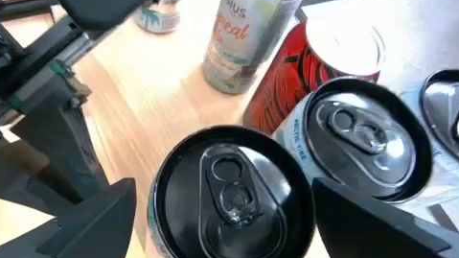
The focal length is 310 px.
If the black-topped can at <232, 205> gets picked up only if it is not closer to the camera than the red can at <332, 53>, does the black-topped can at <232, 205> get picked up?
No.
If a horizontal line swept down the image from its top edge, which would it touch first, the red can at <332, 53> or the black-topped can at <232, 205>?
The red can.
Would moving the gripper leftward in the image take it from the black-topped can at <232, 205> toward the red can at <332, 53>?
No.
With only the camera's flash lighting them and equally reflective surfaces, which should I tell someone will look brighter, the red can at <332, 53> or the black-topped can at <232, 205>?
The black-topped can.
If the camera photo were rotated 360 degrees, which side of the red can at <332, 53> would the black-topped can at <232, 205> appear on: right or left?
Left.
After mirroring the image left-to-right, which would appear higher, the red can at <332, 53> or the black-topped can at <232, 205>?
The red can.
